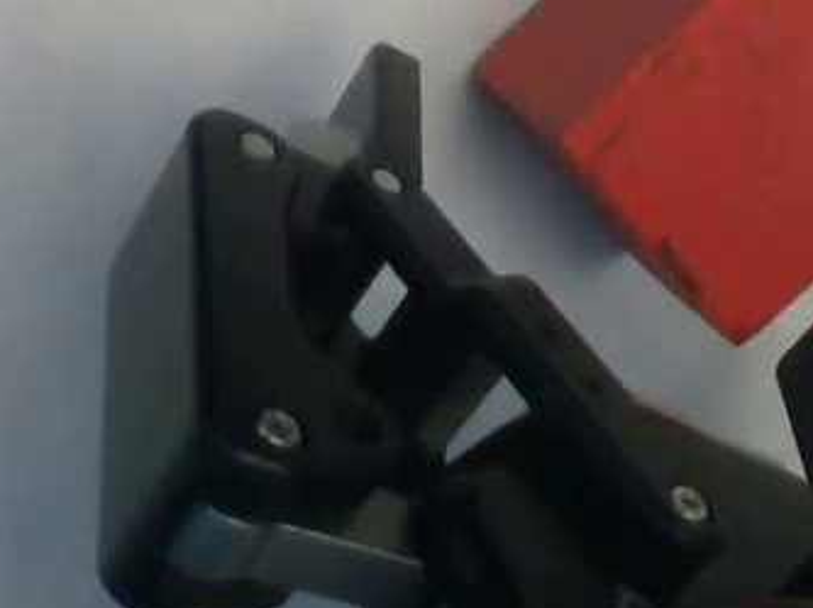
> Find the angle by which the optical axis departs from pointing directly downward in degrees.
24 degrees
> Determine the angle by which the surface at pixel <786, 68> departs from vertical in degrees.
89 degrees
